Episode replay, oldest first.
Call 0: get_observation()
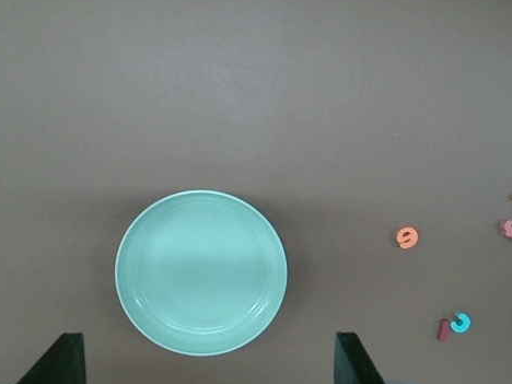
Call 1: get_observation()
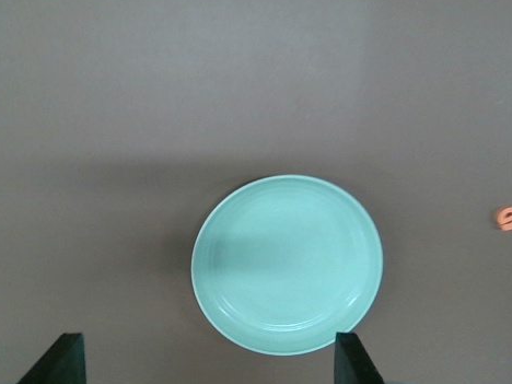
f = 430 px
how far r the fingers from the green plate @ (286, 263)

Right now, the green plate @ (286, 263) is 30.4 cm from the gripper tips.

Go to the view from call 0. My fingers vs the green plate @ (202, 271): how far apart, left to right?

Measured left/right from the fingertips, the green plate @ (202, 271) sits 3.2 cm left.

